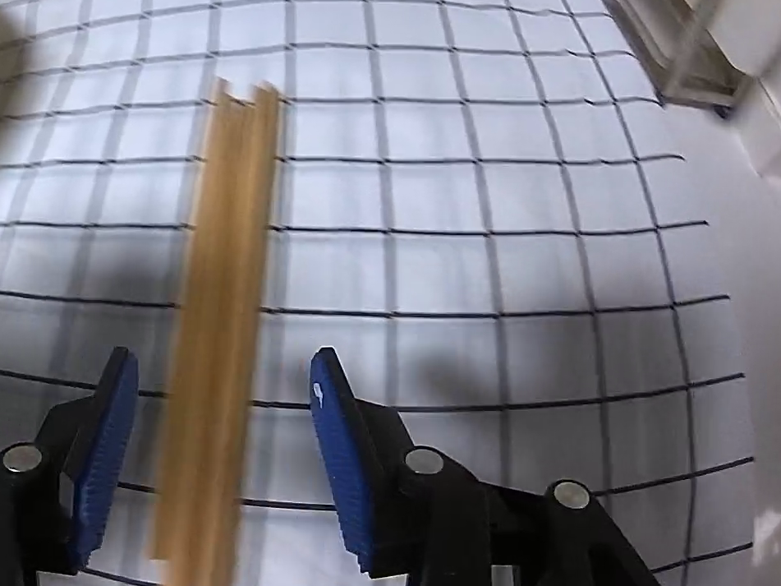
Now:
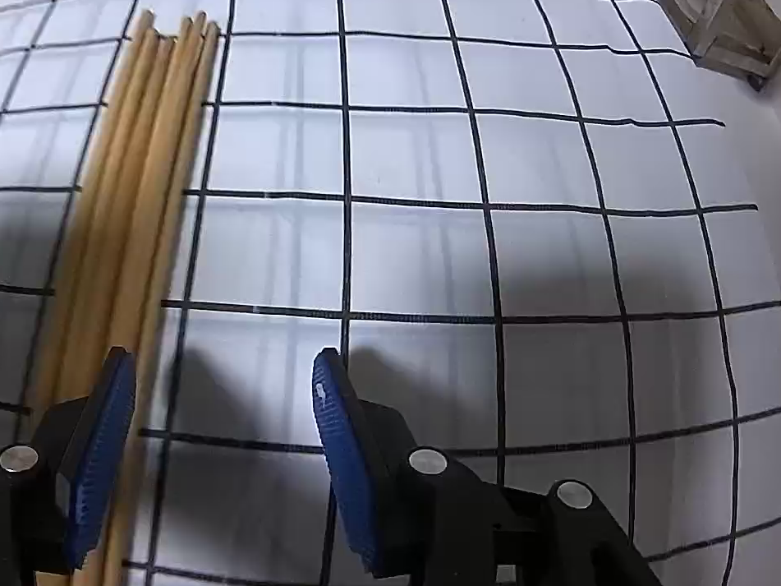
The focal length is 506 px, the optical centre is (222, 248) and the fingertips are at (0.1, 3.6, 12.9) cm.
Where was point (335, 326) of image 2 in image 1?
[383, 335]
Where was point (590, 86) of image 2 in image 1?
[570, 136]
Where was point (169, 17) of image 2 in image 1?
[240, 84]
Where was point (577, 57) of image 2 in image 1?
[561, 112]
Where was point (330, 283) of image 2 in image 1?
[380, 299]
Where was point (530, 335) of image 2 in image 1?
[529, 342]
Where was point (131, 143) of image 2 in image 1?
[223, 190]
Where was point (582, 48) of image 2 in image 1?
[566, 102]
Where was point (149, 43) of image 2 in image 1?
[228, 107]
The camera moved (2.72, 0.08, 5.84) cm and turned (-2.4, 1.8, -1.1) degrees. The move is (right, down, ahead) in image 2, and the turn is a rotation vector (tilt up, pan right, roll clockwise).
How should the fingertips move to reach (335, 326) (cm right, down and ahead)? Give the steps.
In image 1: (383, 335)
Lens distortion: too large to triangulate
Estimated depth ~ 14.1 cm
Right of the camera = (x - centre x) * depth / focal length = (335 - 222) * 14.1 / 506 = 3.1 cm
Down from the camera = (y - centre y) * depth / focal length = (326 - 248) * 14.1 / 506 = 2.2 cm
Offset = (right, down, depth) - fingertips = (3.1, 2.2, 14.1) - (0.1, 3.6, 12.9) = (3.0, -1.4, 1.2) cm
Would the fingertips close on that exact spot? maybe
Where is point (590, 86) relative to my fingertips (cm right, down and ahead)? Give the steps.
In image 1: (570, 136)
Lens distortion: large, but it has little effect on this depth
Without the rotation = (570, 136) rotated by (2.4, -1.8, 1.1) degrees = (553, 123)
Parallax in x = 553 - 590 = -37 px
Pixels from centre = 553 - 222 = 331 px
Depth = (focal length * move right - pixels from centre * move ahead) / parallax = (506 * 2.72 - 331 * 5.84) / (-37) = (1376.32 - 1933.04) / (-37) = -556.72 / (-37) = 15.0 cm
Right of the camera ~ 14.2 cm
Down from the camera ~ -6.2 cm
Offset = (right, down, depth) - fingertips = (14.2, -6.2, 15.0) - (0.1, 3.6, 12.9) = (14.1, -9.8, 2.1) cm
Would the fingertips close on that exact spot? no
